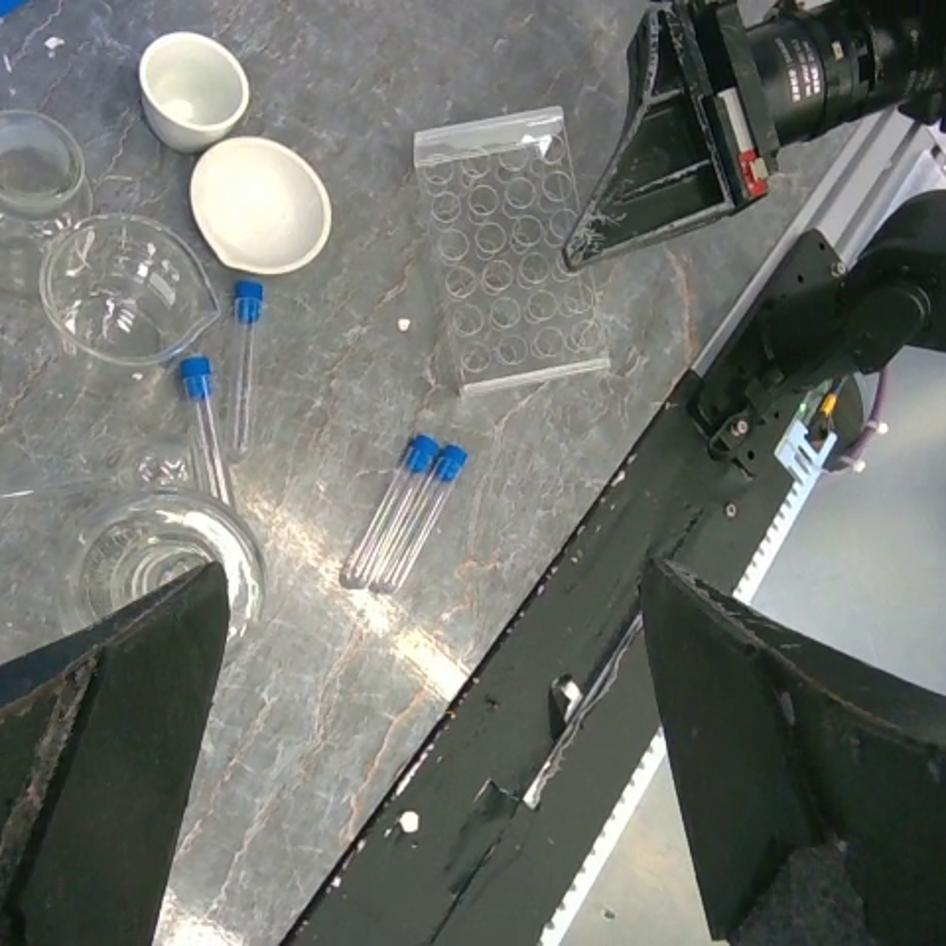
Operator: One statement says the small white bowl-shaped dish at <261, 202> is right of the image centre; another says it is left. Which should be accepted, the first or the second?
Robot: The second.
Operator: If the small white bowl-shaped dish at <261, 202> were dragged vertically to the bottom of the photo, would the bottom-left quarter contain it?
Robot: Yes.
